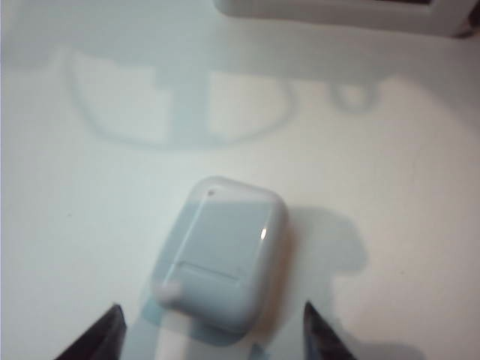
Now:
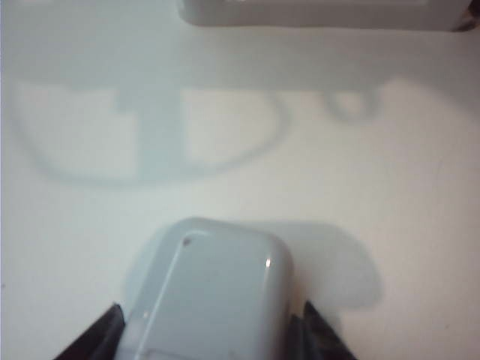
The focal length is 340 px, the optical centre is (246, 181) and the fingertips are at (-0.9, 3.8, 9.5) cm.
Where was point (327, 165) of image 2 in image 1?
[325, 147]
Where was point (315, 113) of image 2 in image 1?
[321, 102]
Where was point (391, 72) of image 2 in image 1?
[392, 71]
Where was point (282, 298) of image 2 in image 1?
[278, 237]
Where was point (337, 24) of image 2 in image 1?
[350, 23]
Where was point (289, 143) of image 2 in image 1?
[295, 126]
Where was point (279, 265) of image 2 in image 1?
[278, 214]
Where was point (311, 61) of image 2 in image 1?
[323, 55]
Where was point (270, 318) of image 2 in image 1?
[269, 252]
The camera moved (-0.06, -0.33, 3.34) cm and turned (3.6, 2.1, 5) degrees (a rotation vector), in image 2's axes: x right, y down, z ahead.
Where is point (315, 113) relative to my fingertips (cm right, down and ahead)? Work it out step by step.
Match in image 1: (321, 102)
Lens distortion: small
Without the rotation = (321, 102) rotated by (-3.6, -2.1, -5) degrees = (301, 119)
Shift in x = 301 - 315 = -14 px
Pixels from centre = 301 - 246 = 55 px
Depth = (focal length × move right - pixels from centre × move ahead) / shift = (340 × (-0.06) - 55 × 3.34) / (-14) = (-20.4 - 183.7) / (-14) = -204.1 / (-14) = 14.6 cm
Right of the camera = (x - centre x) × depth / focal length = (315 - 246) × 14.6 / 340 = 3.0 cm
Down from the camera = (y - centre y) × depth / focal length = (113 - 181) × 14.6 / 340 = -2.9 cm
From the fingertips = (right, down, depth) - fingertips = (3.0, -2.9, 14.6) - (-0.9, 3.8, 9.5) = (3.9, -6.7, 5.1) cm
Would closing now pinch that exact spot? no
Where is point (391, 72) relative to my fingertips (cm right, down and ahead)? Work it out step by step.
Match in image 1: (392, 71)
Lens distortion: small
Without the rotation = (392, 71) rotated by (-3.6, -2.1, -5) degrees = (366, 84)
Shift in x = 366 - 391 = -25 px
Pixels from centre = 366 - 246 = 120 px
Depth = (focal length × move right - pixels from centre × move ahead) / shift = (340 × (-0.06) - 120 × 3.34) / (-25) = (-20.4 - 400.8) / (-25) = -421.2 / (-25) = 16.8 cm
Right of the camera = (x - centre x) × depth / focal length = (391 - 246) × 16.8 / 340 = 7.2 cm
Down from the camera = (y - centre y) × depth / focal length = (72 - 181) × 16.8 / 340 = -5.4 cm
From the fingertips = (right, down, depth) - fingertips = (7.2, -5.4, 16.8) - (-0.9, 3.8, 9.5) = (8.1, -9.2, 7.3) cm
Would closing now pinch that exact spot? no
